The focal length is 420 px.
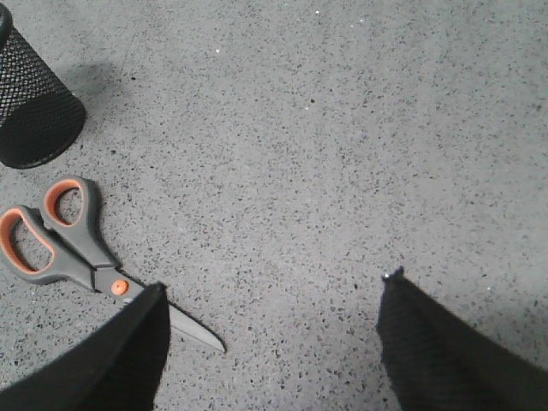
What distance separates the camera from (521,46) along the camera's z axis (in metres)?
0.320

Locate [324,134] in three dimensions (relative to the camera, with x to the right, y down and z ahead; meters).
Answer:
(0.035, -0.047, 0.313)

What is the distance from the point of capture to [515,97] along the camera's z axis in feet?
0.976

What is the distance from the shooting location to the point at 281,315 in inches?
9.82

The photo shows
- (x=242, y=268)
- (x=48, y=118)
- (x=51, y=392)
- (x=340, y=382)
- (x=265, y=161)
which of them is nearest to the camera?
(x=51, y=392)

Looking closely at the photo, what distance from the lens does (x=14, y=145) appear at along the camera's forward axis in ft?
1.100

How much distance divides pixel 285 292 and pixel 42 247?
0.184 m

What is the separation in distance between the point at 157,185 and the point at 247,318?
0.126 m

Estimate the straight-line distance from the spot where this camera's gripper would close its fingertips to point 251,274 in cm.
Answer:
15.1

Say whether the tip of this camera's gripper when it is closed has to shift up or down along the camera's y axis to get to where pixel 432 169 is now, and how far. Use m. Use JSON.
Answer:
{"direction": "up", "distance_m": 0.050}

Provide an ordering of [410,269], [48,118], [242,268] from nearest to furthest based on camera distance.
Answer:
1. [410,269]
2. [242,268]
3. [48,118]

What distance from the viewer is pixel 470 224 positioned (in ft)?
0.841

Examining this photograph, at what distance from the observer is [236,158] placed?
12.44 inches

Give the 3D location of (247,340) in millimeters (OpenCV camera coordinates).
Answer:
(-18, 84, 246)

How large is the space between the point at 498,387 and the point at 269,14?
1.281 ft

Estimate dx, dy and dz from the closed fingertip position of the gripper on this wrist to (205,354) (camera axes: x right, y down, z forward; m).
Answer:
(-0.043, 0.060, 0.129)

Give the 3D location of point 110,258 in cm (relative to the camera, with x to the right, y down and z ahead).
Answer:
(-11.2, 4.1, 28.3)

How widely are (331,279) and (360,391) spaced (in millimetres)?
62

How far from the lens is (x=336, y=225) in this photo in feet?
0.894

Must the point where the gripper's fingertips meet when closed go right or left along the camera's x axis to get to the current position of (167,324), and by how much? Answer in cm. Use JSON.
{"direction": "left", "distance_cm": 2.9}

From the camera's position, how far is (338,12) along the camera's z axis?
1.248 feet

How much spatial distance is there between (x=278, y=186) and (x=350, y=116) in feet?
0.259

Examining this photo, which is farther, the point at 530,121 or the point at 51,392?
the point at 530,121

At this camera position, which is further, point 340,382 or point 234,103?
point 234,103

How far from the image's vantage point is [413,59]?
1.095 feet

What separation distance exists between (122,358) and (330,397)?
17.1 centimetres

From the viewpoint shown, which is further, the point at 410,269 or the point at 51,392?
the point at 410,269
